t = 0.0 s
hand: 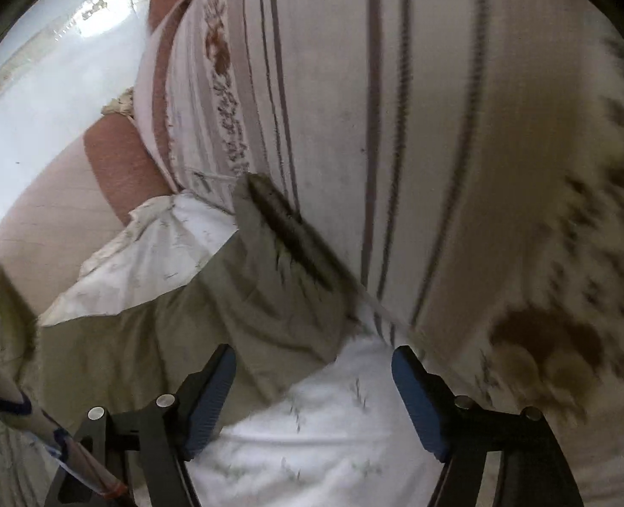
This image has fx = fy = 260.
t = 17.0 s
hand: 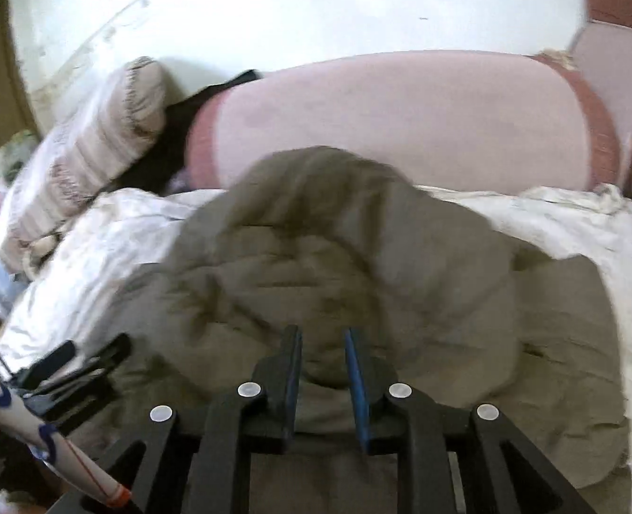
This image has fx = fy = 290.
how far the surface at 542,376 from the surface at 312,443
About 15 cm.
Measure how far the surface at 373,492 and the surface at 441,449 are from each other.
About 10 cm.
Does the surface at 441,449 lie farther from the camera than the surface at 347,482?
No.
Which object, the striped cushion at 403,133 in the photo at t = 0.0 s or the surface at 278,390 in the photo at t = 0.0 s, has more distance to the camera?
The surface at 278,390 in the photo at t = 0.0 s.
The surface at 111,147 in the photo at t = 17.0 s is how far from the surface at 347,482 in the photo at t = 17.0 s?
About 66 cm.
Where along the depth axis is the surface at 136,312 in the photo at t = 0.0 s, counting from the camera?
About 23 cm.
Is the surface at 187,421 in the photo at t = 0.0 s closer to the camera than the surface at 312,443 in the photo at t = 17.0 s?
Yes.
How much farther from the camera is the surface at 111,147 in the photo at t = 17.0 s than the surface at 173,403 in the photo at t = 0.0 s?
40 cm.
